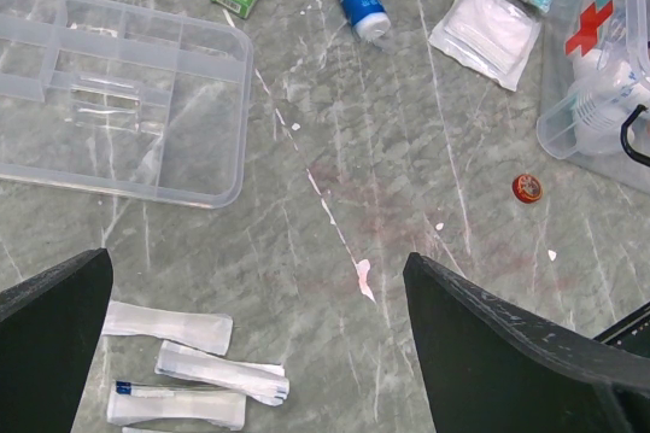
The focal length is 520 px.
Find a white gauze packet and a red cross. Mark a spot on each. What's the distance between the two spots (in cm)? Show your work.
White gauze packet: pixel (487, 30), depth ≈ 50.7 cm
Red cross: pixel (590, 24), depth ≈ 48.5 cm
Gap in the image plane ≈ 8.9 cm
Depth gap = 50.7 − 48.5 = 2.2 cm
Distance = √(gap in the image plane² + depth gap²) = √(8.9² + 2.2²) = 9.2 cm
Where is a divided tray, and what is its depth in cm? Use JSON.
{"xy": [87, 91], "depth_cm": 39.3}
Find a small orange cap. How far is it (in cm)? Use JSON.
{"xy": [526, 188], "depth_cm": 45.6}
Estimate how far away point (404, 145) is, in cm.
44.7
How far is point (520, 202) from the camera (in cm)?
45.6
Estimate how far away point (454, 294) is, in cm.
11.0
